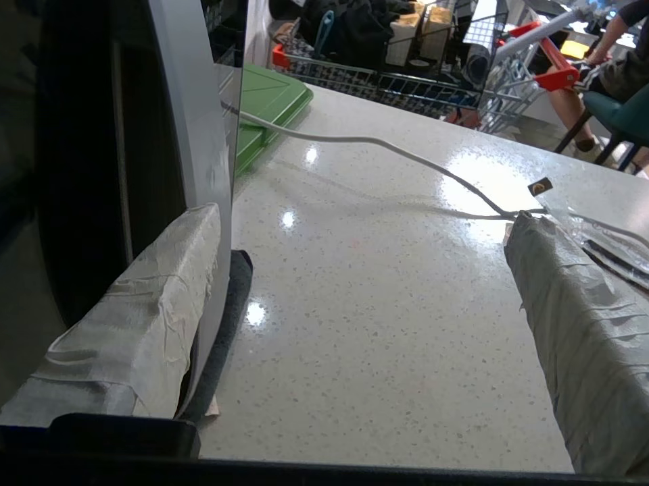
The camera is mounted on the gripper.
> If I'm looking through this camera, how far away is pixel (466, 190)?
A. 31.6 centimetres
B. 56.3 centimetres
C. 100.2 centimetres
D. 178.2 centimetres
B
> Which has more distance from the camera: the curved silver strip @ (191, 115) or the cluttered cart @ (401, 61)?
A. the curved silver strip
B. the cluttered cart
B
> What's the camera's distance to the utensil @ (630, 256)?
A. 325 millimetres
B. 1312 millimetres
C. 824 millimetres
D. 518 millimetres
D
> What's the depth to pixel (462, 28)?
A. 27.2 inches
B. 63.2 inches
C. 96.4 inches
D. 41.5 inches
D
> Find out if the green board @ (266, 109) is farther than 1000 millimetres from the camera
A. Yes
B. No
B
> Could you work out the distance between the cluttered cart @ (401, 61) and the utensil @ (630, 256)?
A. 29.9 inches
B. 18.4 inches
A
